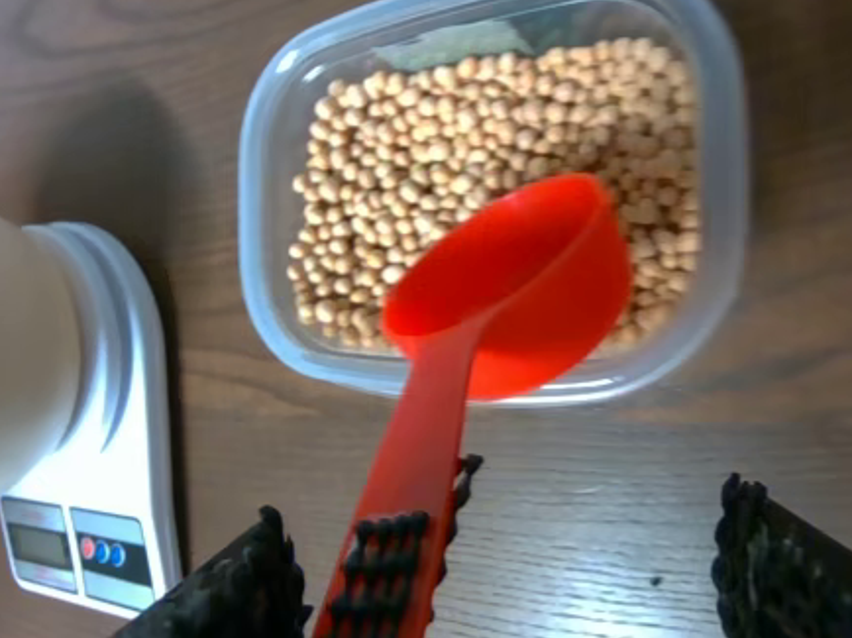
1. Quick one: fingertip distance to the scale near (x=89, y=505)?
approx 345 mm
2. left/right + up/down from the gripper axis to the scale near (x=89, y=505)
left by 223 mm, down by 163 mm
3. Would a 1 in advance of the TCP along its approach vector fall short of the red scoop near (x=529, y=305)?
yes
